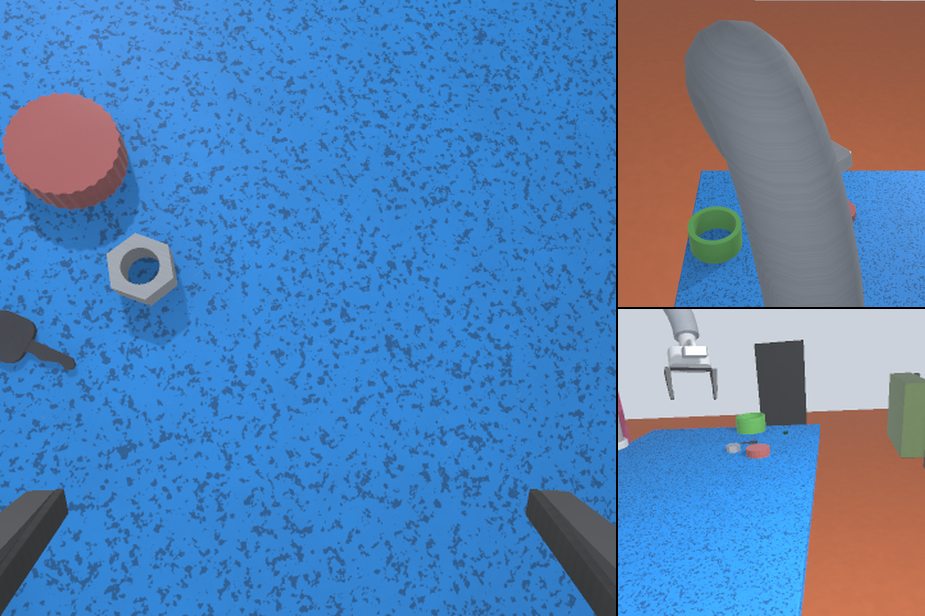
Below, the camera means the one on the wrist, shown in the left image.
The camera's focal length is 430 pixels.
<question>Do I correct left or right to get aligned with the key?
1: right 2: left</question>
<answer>2</answer>
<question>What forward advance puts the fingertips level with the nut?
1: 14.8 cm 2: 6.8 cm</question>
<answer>1</answer>
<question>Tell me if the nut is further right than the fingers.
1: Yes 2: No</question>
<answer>2</answer>
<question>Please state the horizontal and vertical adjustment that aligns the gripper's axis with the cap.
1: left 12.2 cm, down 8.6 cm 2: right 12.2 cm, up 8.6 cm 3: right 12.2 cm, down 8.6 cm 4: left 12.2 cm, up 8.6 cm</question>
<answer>4</answer>
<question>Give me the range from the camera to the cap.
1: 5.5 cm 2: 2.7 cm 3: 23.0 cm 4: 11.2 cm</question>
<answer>3</answer>
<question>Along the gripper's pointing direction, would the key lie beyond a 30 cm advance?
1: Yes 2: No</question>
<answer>2</answer>
